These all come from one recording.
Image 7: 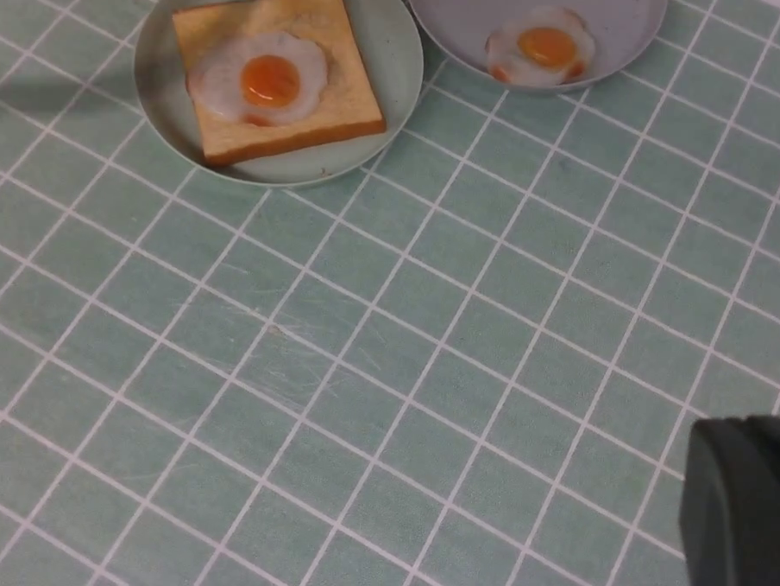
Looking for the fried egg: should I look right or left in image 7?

left

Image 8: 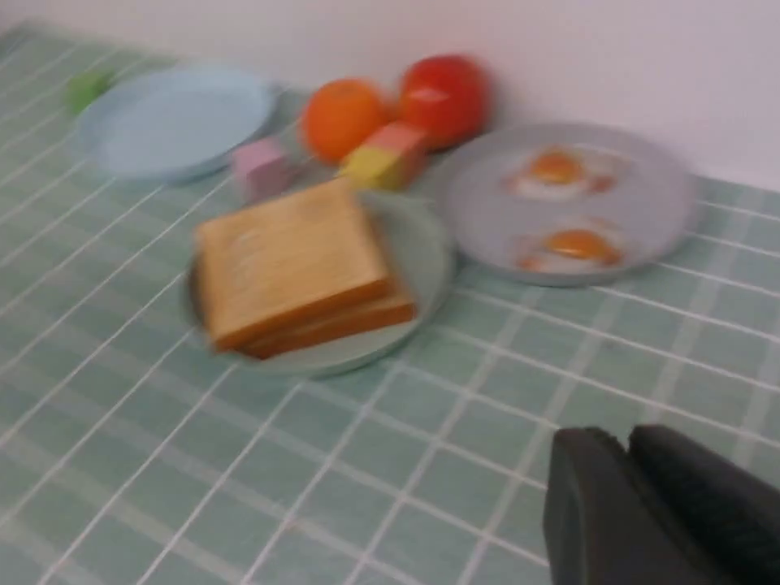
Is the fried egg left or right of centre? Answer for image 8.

right

